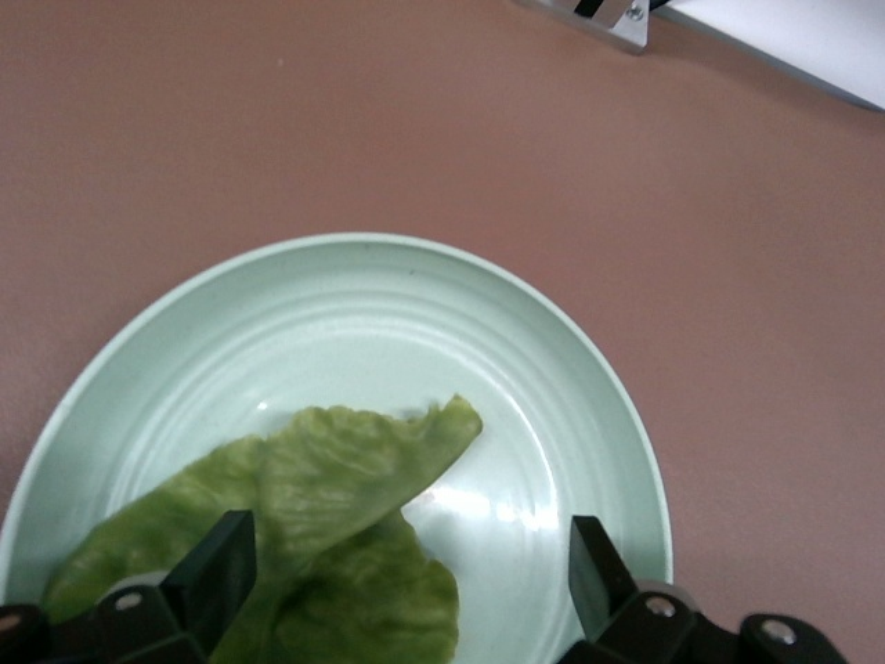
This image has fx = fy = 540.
1. How far should the hand move laterally to line up with the lettuce at (320,531), in centimeters? Reply in plain English.
About 2.6cm to the left.
2. Camera distance of the lettuce at (320,531), in centimeters? Reply in plain English.
That's 15.5cm.
